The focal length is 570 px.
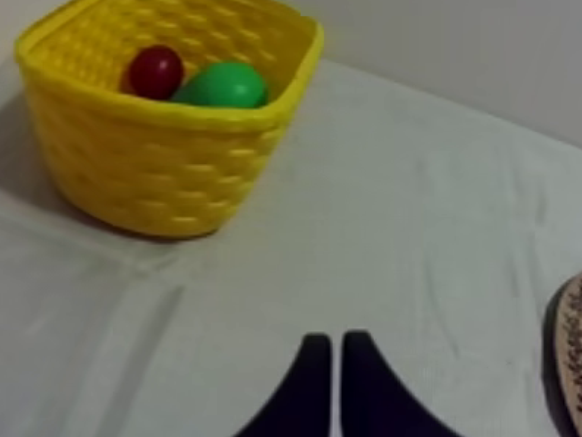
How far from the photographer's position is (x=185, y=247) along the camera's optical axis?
371mm

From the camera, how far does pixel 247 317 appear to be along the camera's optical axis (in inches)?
13.33

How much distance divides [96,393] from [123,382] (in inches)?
0.67

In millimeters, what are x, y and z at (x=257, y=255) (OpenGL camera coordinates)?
(-23, -25, -382)

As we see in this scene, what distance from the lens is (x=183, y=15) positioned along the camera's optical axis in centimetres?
46.3

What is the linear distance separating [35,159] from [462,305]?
1.097 ft

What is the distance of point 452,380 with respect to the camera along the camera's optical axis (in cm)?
33.0

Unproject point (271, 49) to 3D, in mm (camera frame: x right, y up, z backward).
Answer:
(-17, 141, -459)

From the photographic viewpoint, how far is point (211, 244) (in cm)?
37.9

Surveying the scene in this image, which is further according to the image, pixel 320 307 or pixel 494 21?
pixel 494 21

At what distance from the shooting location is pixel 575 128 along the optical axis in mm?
613

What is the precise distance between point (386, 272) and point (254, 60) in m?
0.21

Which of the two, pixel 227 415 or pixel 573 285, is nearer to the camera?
pixel 227 415

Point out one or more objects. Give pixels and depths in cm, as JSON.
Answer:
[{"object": "green pear", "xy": [222, 85], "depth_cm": 41.2}, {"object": "small red fruit", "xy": [154, 71], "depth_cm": 44.7}]

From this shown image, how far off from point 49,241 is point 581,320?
0.38 m

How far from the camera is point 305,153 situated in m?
0.48

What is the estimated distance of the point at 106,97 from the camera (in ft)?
0.91

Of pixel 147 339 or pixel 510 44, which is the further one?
pixel 510 44
